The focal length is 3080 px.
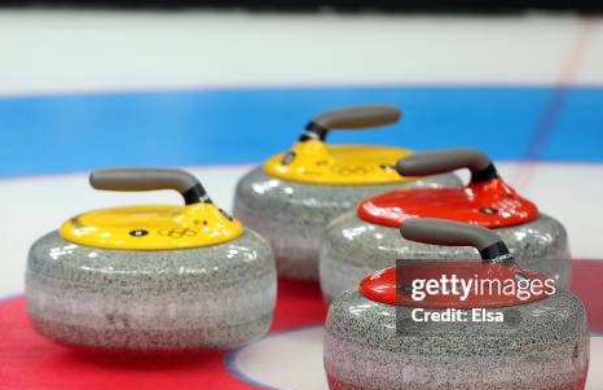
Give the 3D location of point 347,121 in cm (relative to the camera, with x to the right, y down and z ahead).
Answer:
(11, -18, 760)

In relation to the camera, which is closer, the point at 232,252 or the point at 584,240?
the point at 232,252

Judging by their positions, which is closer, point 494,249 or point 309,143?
point 494,249

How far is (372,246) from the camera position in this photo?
626 cm

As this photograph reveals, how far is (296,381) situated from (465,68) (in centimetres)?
853

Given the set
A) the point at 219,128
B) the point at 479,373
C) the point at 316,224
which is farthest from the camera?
the point at 219,128

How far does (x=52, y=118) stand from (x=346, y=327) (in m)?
7.06

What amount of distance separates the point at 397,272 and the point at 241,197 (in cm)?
220

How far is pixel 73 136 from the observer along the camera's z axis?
37.3 feet

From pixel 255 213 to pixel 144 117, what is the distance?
5.00 m

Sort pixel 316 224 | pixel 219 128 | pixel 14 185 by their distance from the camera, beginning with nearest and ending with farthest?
pixel 316 224 < pixel 14 185 < pixel 219 128

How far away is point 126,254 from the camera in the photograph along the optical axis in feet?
19.5

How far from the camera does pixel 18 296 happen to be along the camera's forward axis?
280 inches

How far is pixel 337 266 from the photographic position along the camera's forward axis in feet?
21.0

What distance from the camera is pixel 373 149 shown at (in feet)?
25.2

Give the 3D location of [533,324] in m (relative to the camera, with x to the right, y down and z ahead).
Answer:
(0.38, 0.21, 5.04)

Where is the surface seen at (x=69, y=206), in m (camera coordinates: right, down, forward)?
(-0.68, 0.03, 9.04)

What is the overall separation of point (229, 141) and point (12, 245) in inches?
126

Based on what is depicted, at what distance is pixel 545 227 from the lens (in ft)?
21.0

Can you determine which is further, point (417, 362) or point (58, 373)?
point (58, 373)

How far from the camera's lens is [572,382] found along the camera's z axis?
16.8ft

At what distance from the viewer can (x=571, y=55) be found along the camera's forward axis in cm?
1488

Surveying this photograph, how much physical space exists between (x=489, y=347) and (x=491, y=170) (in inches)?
57.2
